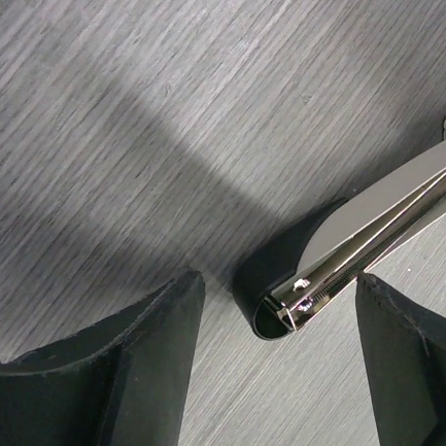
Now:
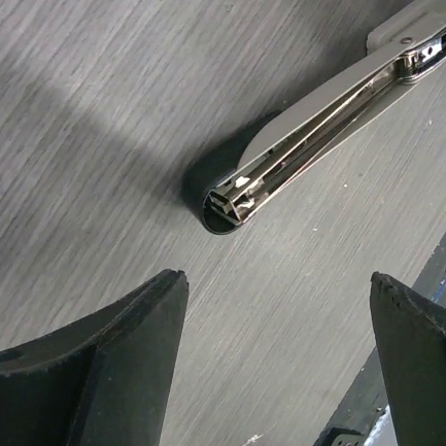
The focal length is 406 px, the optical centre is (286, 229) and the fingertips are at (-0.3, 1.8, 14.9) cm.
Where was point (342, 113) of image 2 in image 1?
[414, 207]
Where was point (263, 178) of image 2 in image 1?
[324, 282]
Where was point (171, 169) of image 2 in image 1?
[229, 265]
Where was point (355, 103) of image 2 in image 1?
[429, 195]
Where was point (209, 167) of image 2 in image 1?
[267, 263]
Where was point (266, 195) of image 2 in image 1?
[325, 299]
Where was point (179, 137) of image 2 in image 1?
[241, 232]
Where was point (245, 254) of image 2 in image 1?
[297, 347]
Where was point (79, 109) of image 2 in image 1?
[140, 212]
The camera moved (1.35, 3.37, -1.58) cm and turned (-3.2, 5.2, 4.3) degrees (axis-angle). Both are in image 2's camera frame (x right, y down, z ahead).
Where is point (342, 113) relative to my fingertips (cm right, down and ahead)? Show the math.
Match in image 1: (414, 207)
Lens distortion: small
With the camera's turn undone = (414, 207) rotated by (3.2, -5.2, -4.3) degrees = (372, 177)
Parallax in y = 177 - 113 = 64 px
Pixels from centre = 177 - 229 = -52 px
Depth = (focal length * move down - pixels from centre * move ahead) / parallax = (406 * 3.37 - (-52) * (-1.58)) / 64 = (1368.22 - 82.16) / 64 = 1286.06 / 64 = 20.1 cm
Right of the camera = (x - centre x) * depth / focal length = (342 - 286) * 20.1 / 406 = 2.8 cm
Down from the camera = (y - centre y) * depth / focal length = (113 - 229) * 20.1 / 406 = -5.7 cm
From the fingertips = (right, down, depth) - fingertips = (2.8, -5.7, 20.1) - (-0.3, 1.8, 14.9) = (3.1, -7.5, 5.2) cm
Would the fingertips close on that exact spot? no
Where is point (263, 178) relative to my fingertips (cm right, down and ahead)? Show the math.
Match in image 1: (324, 282)
Lens distortion: small
With the camera's turn undone = (324, 282) rotated by (3.2, -5.2, -4.3) degrees = (290, 257)
Parallax in y = 257 - 178 = 79 px
Pixels from centre = 257 - 229 = 28 px
Depth = (focal length * move down - pixels from centre * move ahead) / parallax = (406 * 3.37 - 28 * (-1.58)) / 79 = (1368.22 - (-44.24)) / 79 = 1412.46 / 79 = 17.9 cm
Right of the camera = (x - centre x) * depth / focal length = (263 - 286) * 17.9 / 406 = -1.0 cm
Down from the camera = (y - centre y) * depth / focal length = (178 - 229) * 17.9 / 406 = -2.2 cm
From the fingertips = (right, down, depth) - fingertips = (-1.0, -2.2, 17.9) - (-0.3, 1.8, 14.9) = (-0.7, -4.0, 3.0) cm
Would the fingertips close on that exact spot? no
